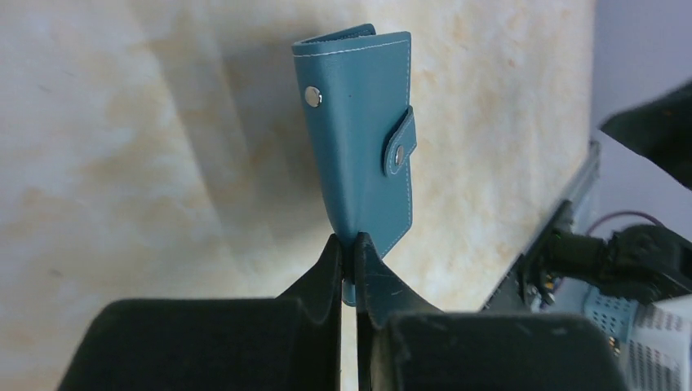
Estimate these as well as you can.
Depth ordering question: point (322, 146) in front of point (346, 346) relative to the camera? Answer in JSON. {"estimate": false}
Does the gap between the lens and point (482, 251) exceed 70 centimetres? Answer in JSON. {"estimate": false}
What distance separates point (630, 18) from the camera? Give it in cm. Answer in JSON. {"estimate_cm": 55.7}
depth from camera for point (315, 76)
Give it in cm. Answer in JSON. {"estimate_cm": 11.0}
